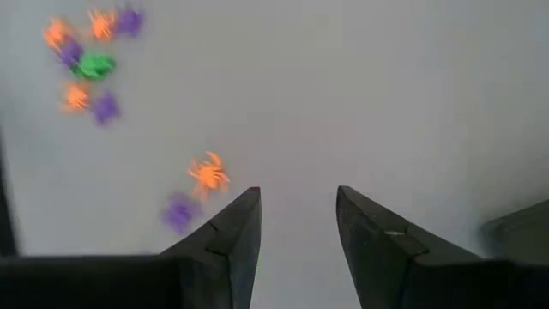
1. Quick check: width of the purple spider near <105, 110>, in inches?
0.8
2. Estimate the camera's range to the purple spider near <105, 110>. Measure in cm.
21.4
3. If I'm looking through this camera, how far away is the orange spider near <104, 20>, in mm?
223
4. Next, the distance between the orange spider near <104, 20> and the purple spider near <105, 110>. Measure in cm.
7.5
